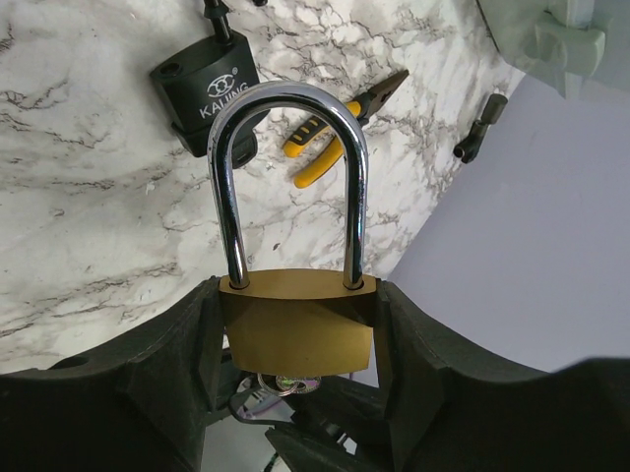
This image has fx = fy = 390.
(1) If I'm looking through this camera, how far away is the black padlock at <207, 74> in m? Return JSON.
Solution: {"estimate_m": 0.193}
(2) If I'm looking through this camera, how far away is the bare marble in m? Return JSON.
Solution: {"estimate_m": 0.234}
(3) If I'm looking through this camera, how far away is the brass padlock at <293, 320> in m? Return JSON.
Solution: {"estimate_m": 0.131}
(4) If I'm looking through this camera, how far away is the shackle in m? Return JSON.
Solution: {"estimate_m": 0.101}
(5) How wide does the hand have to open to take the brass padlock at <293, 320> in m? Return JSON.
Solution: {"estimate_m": 0.047}
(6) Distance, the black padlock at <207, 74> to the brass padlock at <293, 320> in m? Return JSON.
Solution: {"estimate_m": 0.135}
